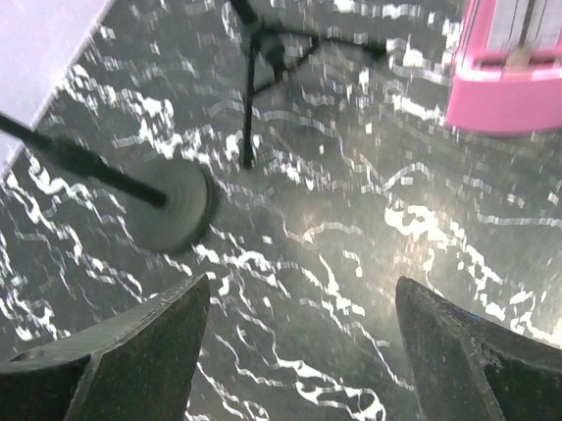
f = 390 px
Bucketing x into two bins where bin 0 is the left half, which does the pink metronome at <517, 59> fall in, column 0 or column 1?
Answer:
column 1
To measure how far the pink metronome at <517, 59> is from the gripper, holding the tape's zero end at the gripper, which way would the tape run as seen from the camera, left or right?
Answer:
right
